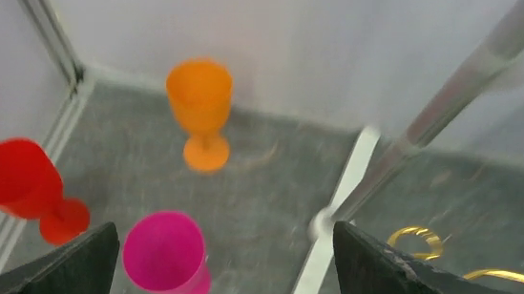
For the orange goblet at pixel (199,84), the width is 0.07 m.
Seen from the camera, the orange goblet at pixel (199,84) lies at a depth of 0.48 m.
